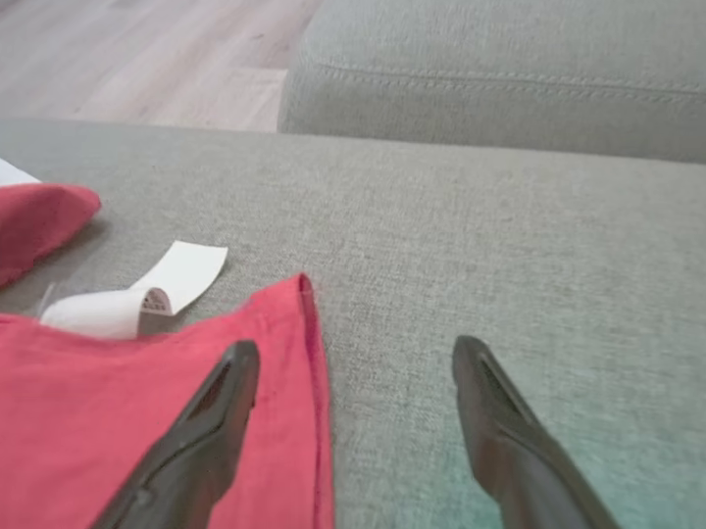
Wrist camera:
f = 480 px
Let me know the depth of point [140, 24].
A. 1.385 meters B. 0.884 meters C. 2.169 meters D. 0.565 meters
A
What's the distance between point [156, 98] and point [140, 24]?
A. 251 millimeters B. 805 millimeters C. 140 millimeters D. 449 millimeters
D
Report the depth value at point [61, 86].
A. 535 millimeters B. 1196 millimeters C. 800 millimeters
B
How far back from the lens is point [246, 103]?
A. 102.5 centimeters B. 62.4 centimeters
A
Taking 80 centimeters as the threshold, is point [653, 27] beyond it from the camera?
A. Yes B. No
B
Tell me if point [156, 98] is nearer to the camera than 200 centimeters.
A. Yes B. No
A
